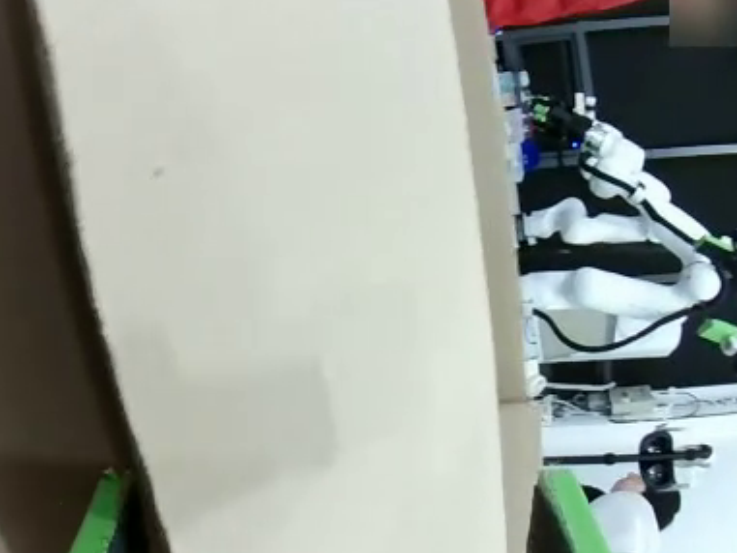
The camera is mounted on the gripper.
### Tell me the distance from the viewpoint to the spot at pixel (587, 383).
490.8 cm

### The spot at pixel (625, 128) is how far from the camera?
439.1 cm

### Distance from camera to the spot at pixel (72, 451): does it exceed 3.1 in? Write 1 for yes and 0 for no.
1

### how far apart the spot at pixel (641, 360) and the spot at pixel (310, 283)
506.5 cm

